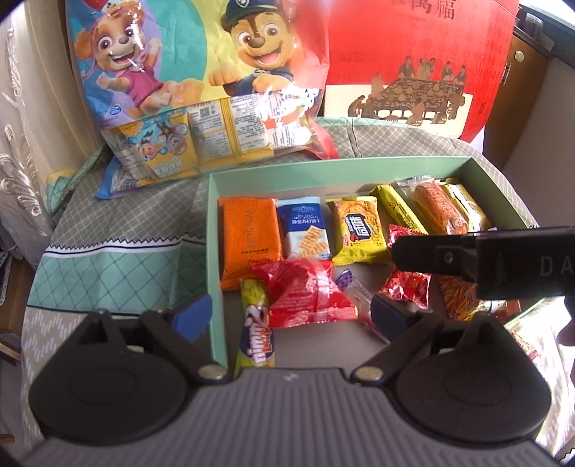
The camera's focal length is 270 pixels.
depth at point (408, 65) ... 37.9 centimetres
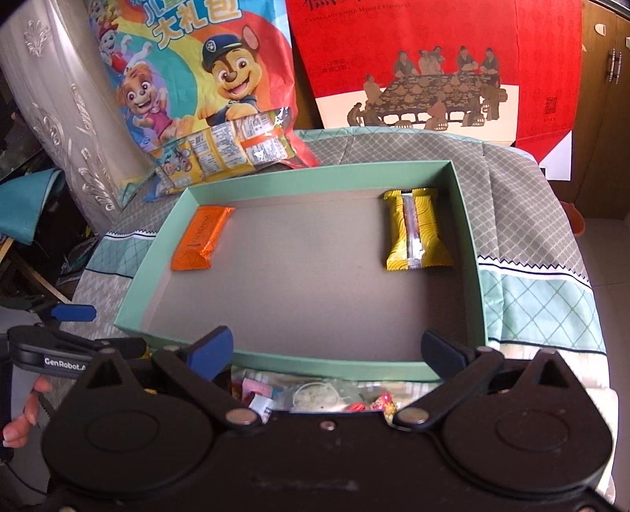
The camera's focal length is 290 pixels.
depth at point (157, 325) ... 33.0 centimetres
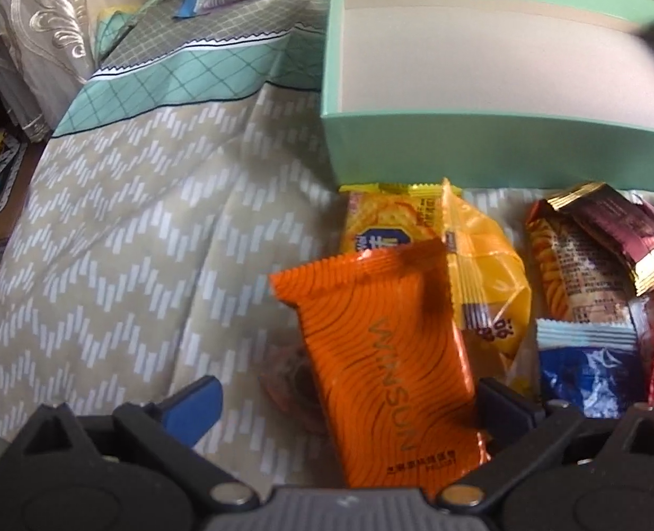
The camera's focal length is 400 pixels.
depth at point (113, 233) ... 22.0 centimetres
